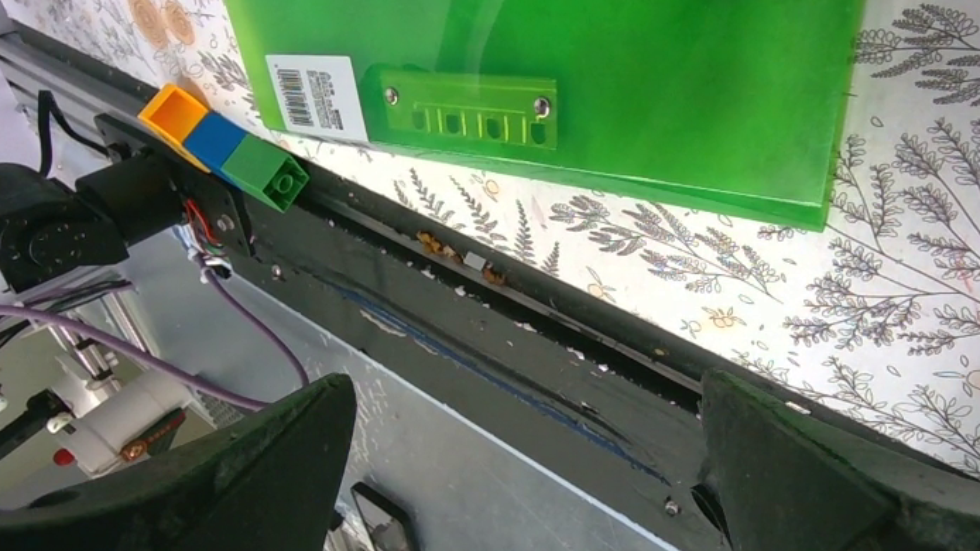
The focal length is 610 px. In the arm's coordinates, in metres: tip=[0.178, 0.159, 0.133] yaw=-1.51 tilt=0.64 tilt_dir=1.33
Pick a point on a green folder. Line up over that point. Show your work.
Green folder: at (637, 79)
Spot straight below the gripper: (719, 182)
Offset right in the image ≈ -0.038 m
Offset up in the image ≈ 0.029 m
Image right, in the arm's axes = (cos(yaw), sin(yaw)) = (cos(-1.51), sin(-1.51)) = (0.061, -0.998)
Image up, in the arm's axes = (-sin(yaw), cos(yaw)) = (0.998, 0.061)
Move = offset right × image right + offset up × image up = -0.038 × (0.061, -0.998) + 0.029 × (0.998, 0.061) = (0.027, 0.040) m
Goal = tip + move = (0.178, 0.159) + (0.027, 0.040) = (0.205, 0.199) m
Distance to move = √(0.027² + 0.040²) = 0.048 m
Lined up before moving (within 0.02 m)? 0.048 ≥ 0.02, so no
